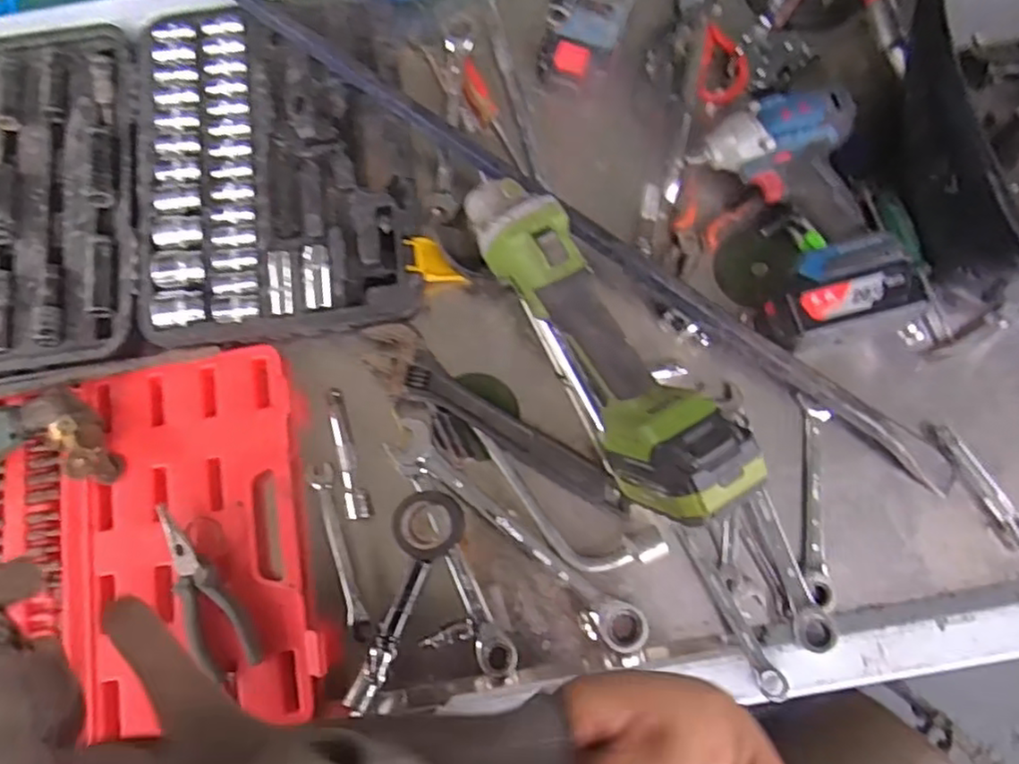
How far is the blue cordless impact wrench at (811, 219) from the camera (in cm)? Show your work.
Edges: (754, 100), (861, 329)
Physical span parallel to the image plane ≈ 21.6 cm
Span in pixels = √((861 - 754)² + (329 - 100)²) = 253 px
Focal length ≈ 670 px
Depth = focal length × physical span / span in pixels = 670 × 21.6 / 253 = 57.2 cm
